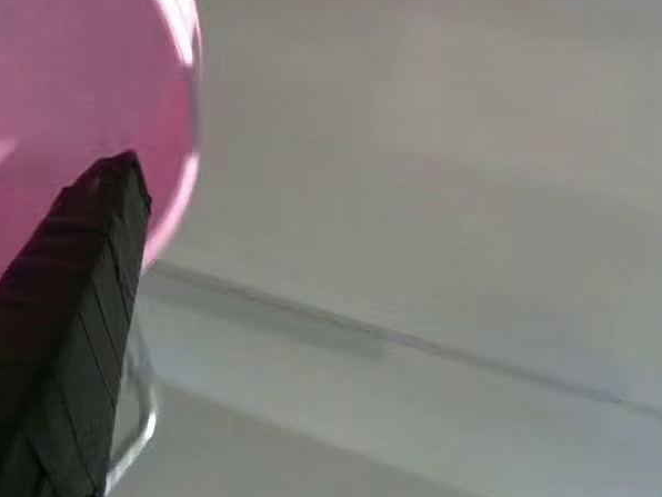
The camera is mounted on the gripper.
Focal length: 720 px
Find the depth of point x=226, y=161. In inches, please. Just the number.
13.7
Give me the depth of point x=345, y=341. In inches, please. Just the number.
15.6
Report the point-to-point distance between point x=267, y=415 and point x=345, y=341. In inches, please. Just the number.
4.6
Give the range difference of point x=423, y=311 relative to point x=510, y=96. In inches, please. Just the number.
3.8
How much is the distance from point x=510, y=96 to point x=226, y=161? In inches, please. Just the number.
5.7
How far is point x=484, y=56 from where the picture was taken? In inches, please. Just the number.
10.0
